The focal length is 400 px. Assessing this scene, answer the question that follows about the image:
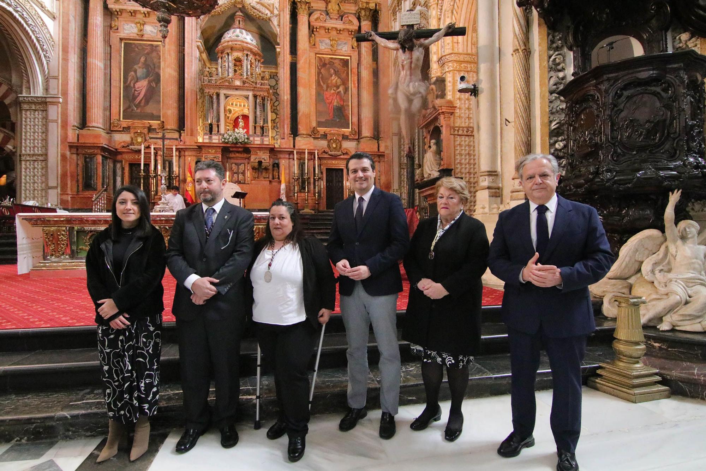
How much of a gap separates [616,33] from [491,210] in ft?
9.25

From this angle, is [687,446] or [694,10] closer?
[687,446]

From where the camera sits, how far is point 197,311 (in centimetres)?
241

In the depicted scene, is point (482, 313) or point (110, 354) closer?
point (110, 354)

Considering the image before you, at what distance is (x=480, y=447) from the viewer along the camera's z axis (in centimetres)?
241

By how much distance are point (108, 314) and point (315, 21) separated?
1566cm

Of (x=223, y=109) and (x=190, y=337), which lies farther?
(x=223, y=109)

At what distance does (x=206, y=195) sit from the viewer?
8.12ft

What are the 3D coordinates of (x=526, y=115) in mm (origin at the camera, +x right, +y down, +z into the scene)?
(2525, -1735, 5828)

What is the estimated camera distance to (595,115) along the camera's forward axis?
4562 millimetres

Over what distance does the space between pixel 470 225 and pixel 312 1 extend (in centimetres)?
1591

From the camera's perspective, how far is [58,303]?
465 cm

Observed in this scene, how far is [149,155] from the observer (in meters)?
14.2

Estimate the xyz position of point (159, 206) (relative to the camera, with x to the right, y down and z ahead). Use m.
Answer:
(-3.92, -0.58, 8.14)

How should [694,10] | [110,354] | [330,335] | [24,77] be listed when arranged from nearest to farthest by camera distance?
[110,354]
[330,335]
[694,10]
[24,77]

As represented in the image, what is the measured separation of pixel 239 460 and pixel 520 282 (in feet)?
6.15

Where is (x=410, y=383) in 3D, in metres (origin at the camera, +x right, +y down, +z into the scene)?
(0.43, 1.12, 3.05)

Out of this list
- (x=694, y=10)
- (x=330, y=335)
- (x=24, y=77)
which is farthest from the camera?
(x=24, y=77)

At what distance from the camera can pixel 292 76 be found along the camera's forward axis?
1541cm

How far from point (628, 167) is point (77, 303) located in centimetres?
634

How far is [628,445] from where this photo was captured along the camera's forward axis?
2406 millimetres

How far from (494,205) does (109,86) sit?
14181mm

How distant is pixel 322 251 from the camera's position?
8.36ft
